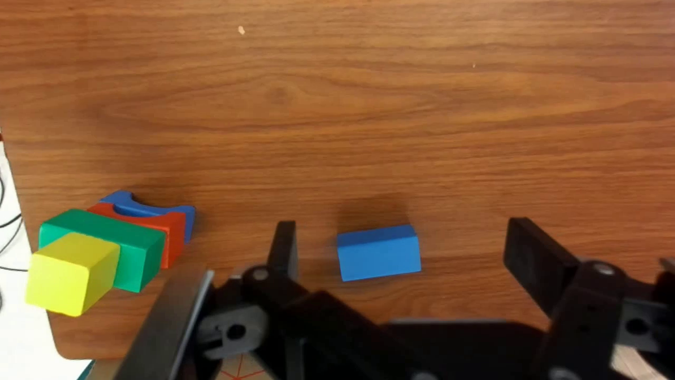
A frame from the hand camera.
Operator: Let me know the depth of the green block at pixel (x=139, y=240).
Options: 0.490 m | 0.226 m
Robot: 0.226 m
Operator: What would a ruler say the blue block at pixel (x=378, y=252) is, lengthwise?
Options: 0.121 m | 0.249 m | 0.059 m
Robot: 0.059 m
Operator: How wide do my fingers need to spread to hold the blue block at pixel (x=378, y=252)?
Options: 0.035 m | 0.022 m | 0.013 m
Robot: 0.035 m
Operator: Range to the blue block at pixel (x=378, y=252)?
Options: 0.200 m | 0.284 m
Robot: 0.284 m
